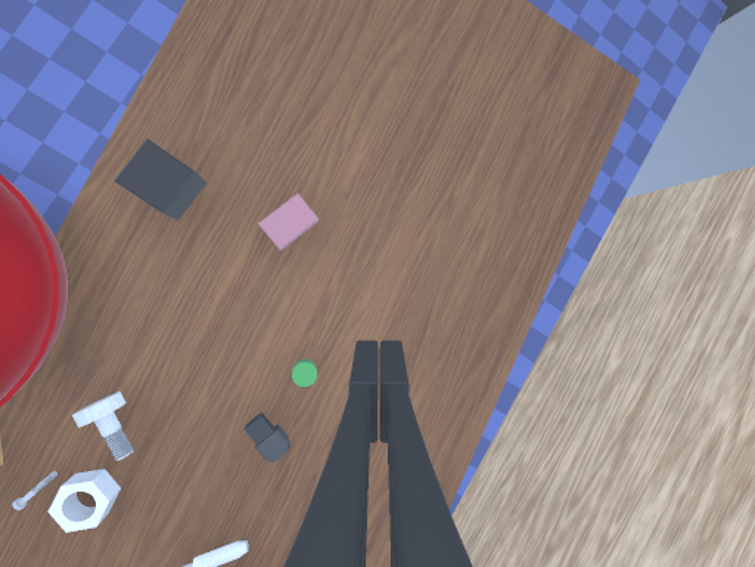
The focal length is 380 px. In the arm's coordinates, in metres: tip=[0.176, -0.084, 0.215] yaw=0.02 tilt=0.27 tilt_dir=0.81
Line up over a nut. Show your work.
Nut: pixel (78, 511)
Going straight down, the gripper lands at: (338, 317)
Offset right in the picture ≈ -0.182 m
Offset up in the picture ≈ -0.131 m
Picture right, in the arm's axes = (cos(yaw), sin(yaw)) = (cos(0.02), sin(0.02)) = (1.000, 0.020)
Picture up, in the arm's axes = (-sin(yaw), cos(yaw)) = (-0.020, 1.000)
Move = offset right × picture right + offset up × picture up = -0.182 × (1.000, 0.020) + (-0.131) × (-0.020, 1.000) = (-0.179, -0.135) m
Goal = tip + move = (0.176, -0.084) + (-0.179, -0.135) = (-0.003, -0.219) m
Distance to move = √((-0.179)² + (-0.135)²) = 0.224 m
Lined up to begin with (within 0.02 m)? 0.224 ≥ 0.02, so no
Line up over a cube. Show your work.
Cube: pixel (161, 180)
Going straight down, the gripper lands at: (338, 317)
Offset right in the picture ≈ -0.119 m
Offset up in the picture ≈ 0.094 m
Picture right, in the arm's axes = (cos(yaw), sin(yaw)) = (cos(0.02), sin(0.02)) = (1.000, 0.020)
Picture up, in the arm's axes = (-sin(yaw), cos(yaw)) = (-0.020, 1.000)
Move = offset right × picture right + offset up × picture up = -0.119 × (1.000, 0.020) + 0.094 × (-0.020, 1.000) = (-0.121, 0.092) m
Goal = tip + move = (0.176, -0.084) + (-0.121, 0.092) = (0.055, 0.008) m
Distance to move = √((-0.121)² + 0.092²) = 0.152 m
Lined up to begin with (within 0.02 m)? 0.152 ≥ 0.02, so no
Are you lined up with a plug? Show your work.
Plug: pixel (267, 437)
Going straight down, the gripper lands at: (338, 317)
Offset right in the picture ≈ -0.054 m
Offset up in the picture ≈ -0.086 m
Picture right, in the arm's axes = (cos(yaw), sin(yaw)) = (cos(0.02), sin(0.02)) = (1.000, 0.020)
Picture up, in the arm's axes = (-sin(yaw), cos(yaw)) = (-0.020, 1.000)
Move = offset right × picture right + offset up × picture up = -0.054 × (1.000, 0.020) + (-0.086) × (-0.020, 1.000) = (-0.052, -0.087) m
Goal = tip + move = (0.176, -0.084) + (-0.052, -0.087) = (0.124, -0.171) m
Distance to move = √((-0.052)² + (-0.087)²) = 0.101 m
Lined up (within 0.02 m)? 0.101 ≥ 0.02, so no
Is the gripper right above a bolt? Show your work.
Bolt: pixel (106, 424)
Going straight down, the gripper lands at: (338, 317)
Offset right in the picture ≈ -0.158 m
Offset up in the picture ≈ -0.068 m
Picture right, in the arm's axes = (cos(yaw), sin(yaw)) = (cos(0.02), sin(0.02)) = (1.000, 0.020)
Picture up, in the arm's axes = (-sin(yaw), cos(yaw)) = (-0.020, 1.000)
Move = offset right × picture right + offset up × picture up = -0.158 × (1.000, 0.020) + (-0.068) × (-0.020, 1.000) = (-0.157, -0.071) m
Goal = tip + move = (0.176, -0.084) + (-0.157, -0.071) = (0.019, -0.155) m
Distance to move = √((-0.157)² + (-0.071)²) = 0.172 m
Lined up (within 0.02 m)? 0.172 ≥ 0.02, so no
